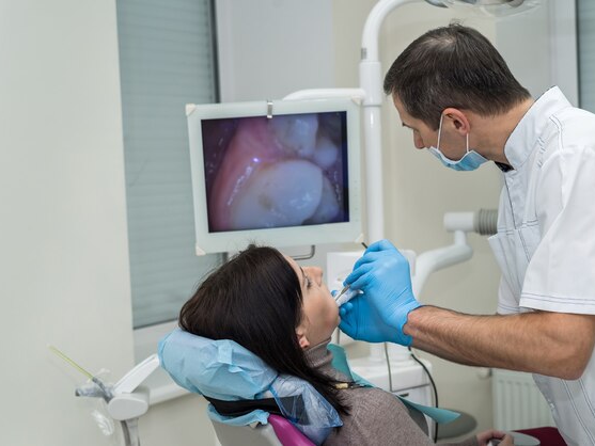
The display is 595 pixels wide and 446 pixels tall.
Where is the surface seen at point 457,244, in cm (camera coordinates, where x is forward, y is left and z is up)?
(249, -50, -7)

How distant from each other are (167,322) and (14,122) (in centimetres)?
108

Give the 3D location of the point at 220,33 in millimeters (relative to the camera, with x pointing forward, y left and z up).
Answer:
(3021, 290, 716)

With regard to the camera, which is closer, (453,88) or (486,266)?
(453,88)

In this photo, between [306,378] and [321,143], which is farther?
[321,143]

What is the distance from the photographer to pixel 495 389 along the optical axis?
9.80 ft

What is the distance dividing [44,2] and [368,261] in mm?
1083

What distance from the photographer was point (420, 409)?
5.54 ft

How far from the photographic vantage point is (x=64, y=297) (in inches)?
81.8

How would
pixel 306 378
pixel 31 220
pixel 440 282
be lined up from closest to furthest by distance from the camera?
pixel 306 378 → pixel 31 220 → pixel 440 282

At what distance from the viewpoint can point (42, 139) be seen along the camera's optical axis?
6.65 ft

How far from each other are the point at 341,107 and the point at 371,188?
0.28m

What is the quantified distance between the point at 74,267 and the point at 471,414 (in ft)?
5.98

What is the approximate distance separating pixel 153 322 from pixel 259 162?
1009mm

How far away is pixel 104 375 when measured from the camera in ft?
6.41

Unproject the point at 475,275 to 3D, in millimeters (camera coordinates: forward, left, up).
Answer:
(3102, -696, -206)

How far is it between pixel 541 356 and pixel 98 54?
1.42m

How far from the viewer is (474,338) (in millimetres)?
1396

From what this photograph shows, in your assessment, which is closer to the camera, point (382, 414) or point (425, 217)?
point (382, 414)

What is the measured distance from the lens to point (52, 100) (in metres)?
2.05

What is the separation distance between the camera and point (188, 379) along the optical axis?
134cm

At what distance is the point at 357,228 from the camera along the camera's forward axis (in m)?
2.13

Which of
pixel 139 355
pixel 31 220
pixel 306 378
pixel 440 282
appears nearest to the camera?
pixel 306 378
